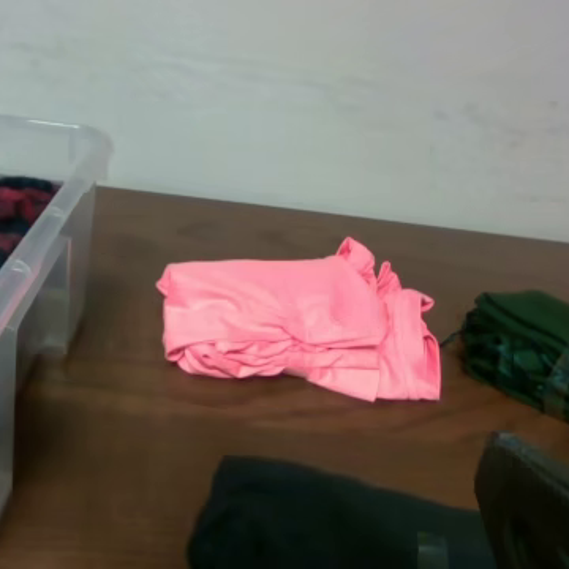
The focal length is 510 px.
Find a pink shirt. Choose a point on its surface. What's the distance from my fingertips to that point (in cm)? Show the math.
Where the fingertips would meet: at (221, 470), depth ≈ 9.5 cm
Pink shirt: at (310, 318), depth ≈ 35.9 cm
Forward = object depth − fingertip depth = 35.9 − 9.5 = 26.4 cm
Right of the fingertips ≈ 6.1 cm
Down from the fingertips ≈ -0.9 cm
Distance = √(forward² + right² + down²) = √(26.4² + 6.1² + (-0.9)²) = 27.1 cm
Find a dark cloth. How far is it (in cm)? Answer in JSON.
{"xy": [288, 516], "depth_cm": 25.0}
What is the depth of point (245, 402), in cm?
34.0
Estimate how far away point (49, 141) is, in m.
0.335
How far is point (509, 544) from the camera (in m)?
0.085
